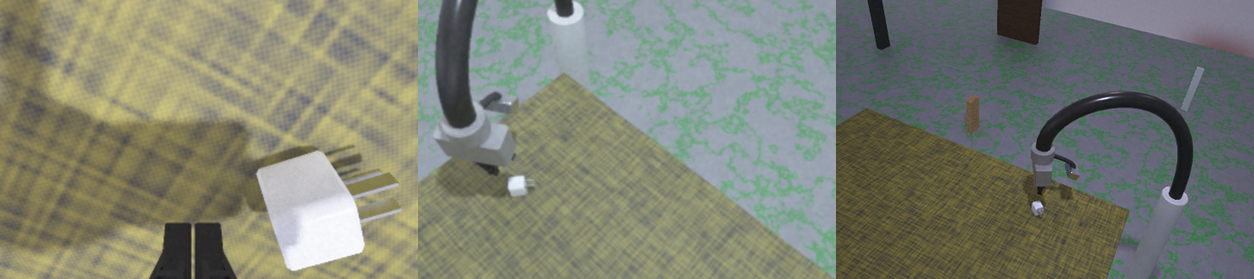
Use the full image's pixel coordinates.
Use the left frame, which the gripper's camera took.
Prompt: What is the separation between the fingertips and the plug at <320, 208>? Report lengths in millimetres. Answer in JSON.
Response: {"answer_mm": 45}

